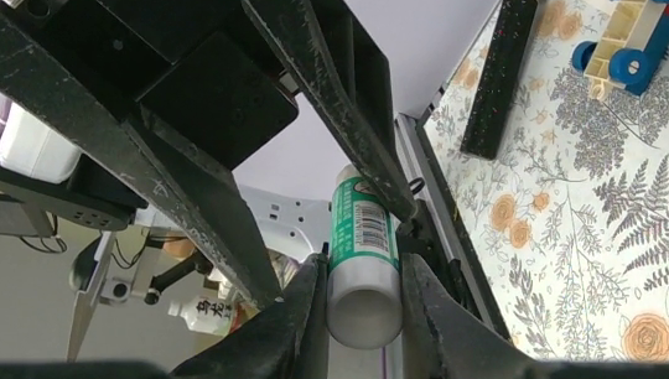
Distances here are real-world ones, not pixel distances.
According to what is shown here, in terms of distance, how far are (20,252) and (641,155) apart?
106.43 inches

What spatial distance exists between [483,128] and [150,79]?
466 mm

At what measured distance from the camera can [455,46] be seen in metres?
0.812

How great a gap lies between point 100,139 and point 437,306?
11.9 cm

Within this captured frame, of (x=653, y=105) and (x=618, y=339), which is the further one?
(x=653, y=105)

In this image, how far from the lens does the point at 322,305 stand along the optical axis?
0.332 ft

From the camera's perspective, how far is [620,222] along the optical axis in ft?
1.347

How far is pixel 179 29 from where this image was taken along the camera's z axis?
17.4 cm

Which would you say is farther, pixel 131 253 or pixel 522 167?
pixel 131 253

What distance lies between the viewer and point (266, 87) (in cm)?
19.8

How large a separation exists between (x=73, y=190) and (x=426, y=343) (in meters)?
0.475

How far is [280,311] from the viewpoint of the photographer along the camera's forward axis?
0.099 m

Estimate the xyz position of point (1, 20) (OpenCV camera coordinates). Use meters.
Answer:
(-0.092, -0.047, 0.154)

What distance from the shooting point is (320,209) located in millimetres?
587

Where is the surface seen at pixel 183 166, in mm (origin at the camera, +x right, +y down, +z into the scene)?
(-49, -7, 180)

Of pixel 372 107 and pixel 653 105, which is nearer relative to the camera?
pixel 372 107

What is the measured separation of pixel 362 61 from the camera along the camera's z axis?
0.203 meters

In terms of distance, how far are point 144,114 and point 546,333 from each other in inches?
15.47

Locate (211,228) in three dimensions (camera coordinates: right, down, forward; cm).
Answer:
(-3.8, 1.2, 16.8)

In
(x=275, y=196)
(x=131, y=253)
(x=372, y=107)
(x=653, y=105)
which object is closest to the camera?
(x=372, y=107)

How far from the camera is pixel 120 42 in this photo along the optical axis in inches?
7.01

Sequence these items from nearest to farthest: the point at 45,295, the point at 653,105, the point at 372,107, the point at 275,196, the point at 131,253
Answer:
the point at 372,107, the point at 653,105, the point at 275,196, the point at 131,253, the point at 45,295

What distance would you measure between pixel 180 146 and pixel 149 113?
0.048ft
